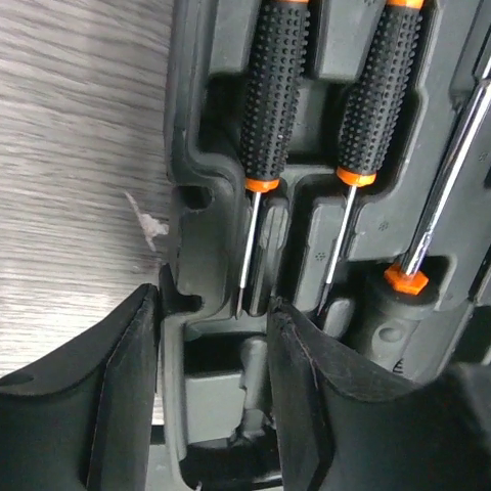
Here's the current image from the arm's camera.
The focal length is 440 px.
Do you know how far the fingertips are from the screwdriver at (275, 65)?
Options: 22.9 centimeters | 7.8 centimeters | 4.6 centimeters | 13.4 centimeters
7.8 centimeters

